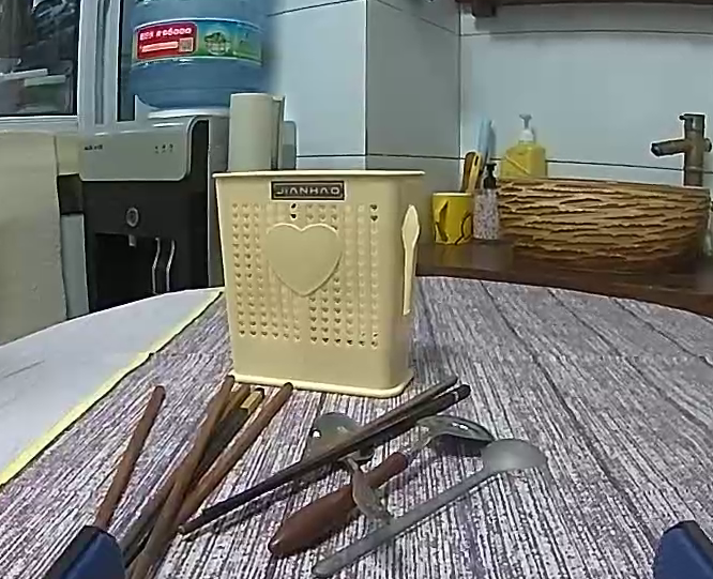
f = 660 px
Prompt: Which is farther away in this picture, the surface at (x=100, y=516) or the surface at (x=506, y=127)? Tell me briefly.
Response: It would be the surface at (x=506, y=127).

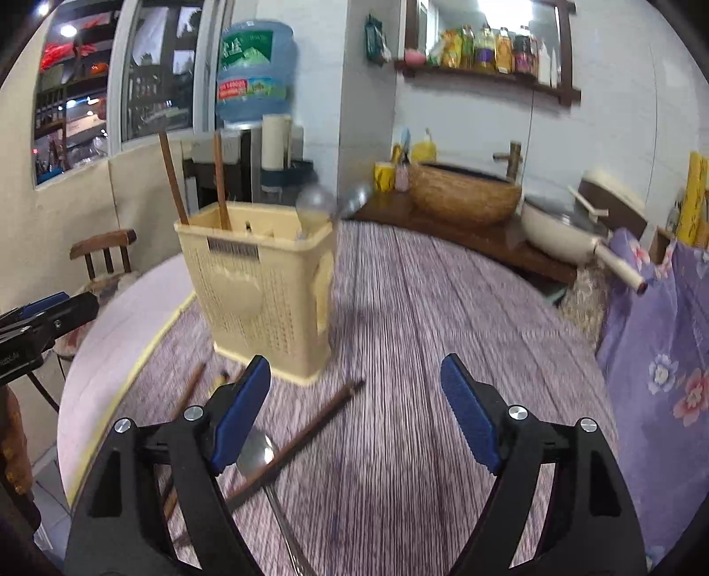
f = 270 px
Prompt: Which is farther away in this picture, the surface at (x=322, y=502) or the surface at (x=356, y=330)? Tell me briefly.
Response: It would be the surface at (x=356, y=330).

